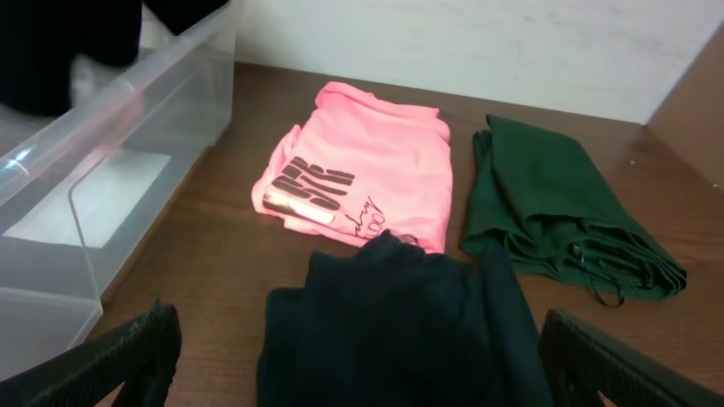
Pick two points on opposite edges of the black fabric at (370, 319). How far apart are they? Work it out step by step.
Physical span: about 17.6 cm
Endpoints: (267, 319), (532, 319)
Apparent span = 532 - 267 = 265 px
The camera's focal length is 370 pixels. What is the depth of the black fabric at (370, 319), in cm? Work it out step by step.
Distance = focal length * physical span / apparent span = 370 * 17.6 / 265 = 24.6 cm
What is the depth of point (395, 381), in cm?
22.0
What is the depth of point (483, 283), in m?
0.27
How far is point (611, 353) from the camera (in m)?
0.07
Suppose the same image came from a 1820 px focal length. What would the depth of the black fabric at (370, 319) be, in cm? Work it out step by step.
Distance = focal length * physical span / apparent span = 1820 * 17.6 / 265 = 120.9 cm
